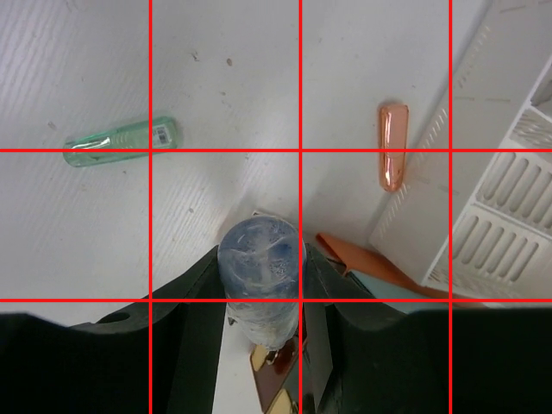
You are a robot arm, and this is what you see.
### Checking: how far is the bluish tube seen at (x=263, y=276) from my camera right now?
11.3 cm

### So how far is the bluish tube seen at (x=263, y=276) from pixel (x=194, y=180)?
20.1 cm

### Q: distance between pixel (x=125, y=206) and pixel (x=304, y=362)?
20.0 cm

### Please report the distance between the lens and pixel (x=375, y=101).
31.5 cm

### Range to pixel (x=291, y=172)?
31.7 cm

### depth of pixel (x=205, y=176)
29.8 cm

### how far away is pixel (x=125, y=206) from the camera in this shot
28.9 cm

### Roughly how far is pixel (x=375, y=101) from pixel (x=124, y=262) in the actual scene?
27.2 cm

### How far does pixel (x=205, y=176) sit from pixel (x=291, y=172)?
7.9 cm

